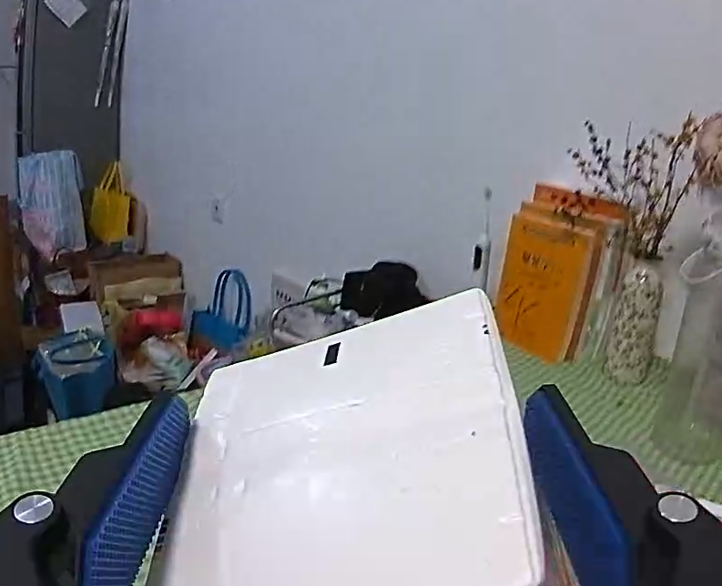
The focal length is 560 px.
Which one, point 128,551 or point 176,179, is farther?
point 176,179

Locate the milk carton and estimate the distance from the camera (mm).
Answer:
(361, 515), 86 mm

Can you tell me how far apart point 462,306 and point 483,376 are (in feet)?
0.071

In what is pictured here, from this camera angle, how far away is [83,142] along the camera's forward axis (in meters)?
2.547

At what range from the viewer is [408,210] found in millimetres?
1220

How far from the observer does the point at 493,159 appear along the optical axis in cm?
102.5

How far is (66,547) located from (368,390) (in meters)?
0.063

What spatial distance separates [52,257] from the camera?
2297 millimetres

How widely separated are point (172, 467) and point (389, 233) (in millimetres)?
1189

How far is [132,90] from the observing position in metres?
2.433

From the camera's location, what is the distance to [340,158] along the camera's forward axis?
4.489 ft

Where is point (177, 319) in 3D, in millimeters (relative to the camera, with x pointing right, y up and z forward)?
(-611, -95, 1811)

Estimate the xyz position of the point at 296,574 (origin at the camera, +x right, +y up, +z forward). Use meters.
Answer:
(-0.010, -0.045, 0.080)

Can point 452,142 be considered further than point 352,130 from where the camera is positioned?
No

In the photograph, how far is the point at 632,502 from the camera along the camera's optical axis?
0.242 feet

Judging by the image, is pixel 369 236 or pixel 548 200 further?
pixel 369 236

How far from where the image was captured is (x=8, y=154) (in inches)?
141.48

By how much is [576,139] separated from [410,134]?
0.403 m
